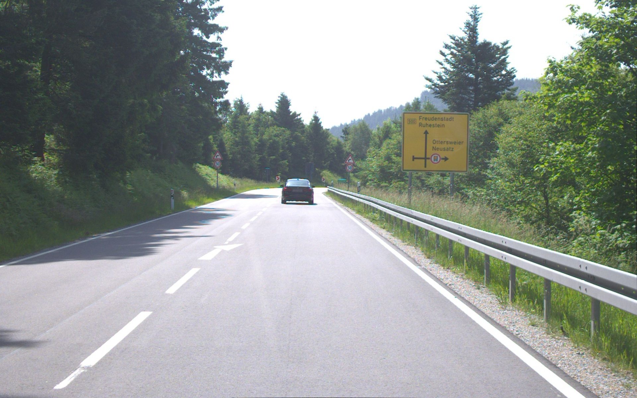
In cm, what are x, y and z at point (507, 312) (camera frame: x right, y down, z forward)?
(219, 133, 1300)

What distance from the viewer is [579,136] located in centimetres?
2939

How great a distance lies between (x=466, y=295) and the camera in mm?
14662

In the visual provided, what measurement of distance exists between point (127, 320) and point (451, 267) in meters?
8.61

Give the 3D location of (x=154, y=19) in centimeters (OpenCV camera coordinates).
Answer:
(-661, -710, 4633)

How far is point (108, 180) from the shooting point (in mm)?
47253

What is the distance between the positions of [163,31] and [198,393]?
40.5 metres

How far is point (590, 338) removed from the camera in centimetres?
1051

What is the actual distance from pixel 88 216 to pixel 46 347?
2708cm

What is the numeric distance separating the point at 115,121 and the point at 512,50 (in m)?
34.3

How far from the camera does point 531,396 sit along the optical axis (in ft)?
25.9

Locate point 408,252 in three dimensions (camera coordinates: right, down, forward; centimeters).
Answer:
(183, 113, 2251)

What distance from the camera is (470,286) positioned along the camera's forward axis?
16.0 metres

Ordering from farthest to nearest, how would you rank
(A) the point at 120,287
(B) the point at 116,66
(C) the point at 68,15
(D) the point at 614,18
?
(B) the point at 116,66, (C) the point at 68,15, (D) the point at 614,18, (A) the point at 120,287

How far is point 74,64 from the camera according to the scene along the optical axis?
43996 millimetres

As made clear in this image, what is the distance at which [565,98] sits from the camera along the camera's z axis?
29.0 m

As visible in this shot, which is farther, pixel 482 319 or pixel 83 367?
pixel 482 319

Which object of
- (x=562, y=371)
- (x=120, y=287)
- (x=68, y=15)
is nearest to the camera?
(x=562, y=371)

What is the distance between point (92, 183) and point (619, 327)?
117ft

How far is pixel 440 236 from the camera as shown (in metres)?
22.0

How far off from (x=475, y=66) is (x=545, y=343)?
63.3 metres

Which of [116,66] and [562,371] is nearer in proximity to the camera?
[562,371]

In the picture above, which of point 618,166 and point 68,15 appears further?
point 68,15
